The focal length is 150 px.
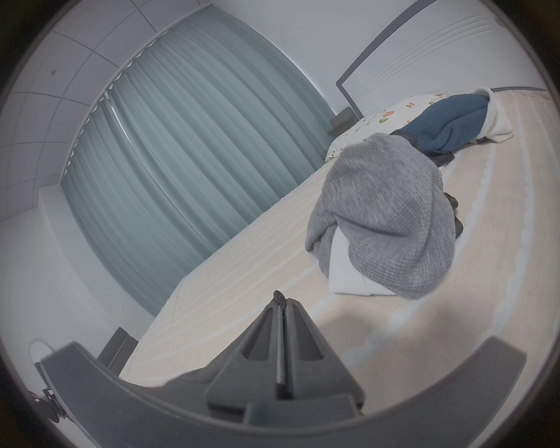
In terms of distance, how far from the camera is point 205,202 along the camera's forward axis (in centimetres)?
125.1

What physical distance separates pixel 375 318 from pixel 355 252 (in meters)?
0.07

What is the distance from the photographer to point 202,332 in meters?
0.27

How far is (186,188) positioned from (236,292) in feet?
4.02

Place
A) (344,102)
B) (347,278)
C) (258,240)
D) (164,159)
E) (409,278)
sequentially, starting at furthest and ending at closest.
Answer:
(164,159), (344,102), (258,240), (347,278), (409,278)

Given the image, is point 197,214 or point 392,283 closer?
point 392,283

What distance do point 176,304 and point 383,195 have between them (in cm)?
89.0

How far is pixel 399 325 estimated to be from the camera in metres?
0.09

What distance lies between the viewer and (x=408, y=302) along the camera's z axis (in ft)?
0.34

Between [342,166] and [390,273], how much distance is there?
0.410ft

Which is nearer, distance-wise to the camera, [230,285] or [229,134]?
[230,285]

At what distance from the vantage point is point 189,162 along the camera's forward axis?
3.755 feet

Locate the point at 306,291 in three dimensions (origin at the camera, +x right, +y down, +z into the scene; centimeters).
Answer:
(3.9, 9.7, 20.6)

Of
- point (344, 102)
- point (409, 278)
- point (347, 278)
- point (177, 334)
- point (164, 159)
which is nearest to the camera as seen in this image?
point (409, 278)

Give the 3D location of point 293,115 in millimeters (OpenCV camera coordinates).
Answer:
(127, -989, 1180)

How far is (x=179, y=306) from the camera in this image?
0.56 m

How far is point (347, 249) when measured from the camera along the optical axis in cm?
15.8

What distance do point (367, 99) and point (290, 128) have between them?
674mm

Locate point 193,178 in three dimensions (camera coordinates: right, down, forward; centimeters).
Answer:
(-75.3, -40.8, 118.3)

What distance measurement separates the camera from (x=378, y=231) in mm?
123

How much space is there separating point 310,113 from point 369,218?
4.930ft

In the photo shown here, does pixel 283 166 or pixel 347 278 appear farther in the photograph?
pixel 283 166

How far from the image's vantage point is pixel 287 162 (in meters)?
1.24
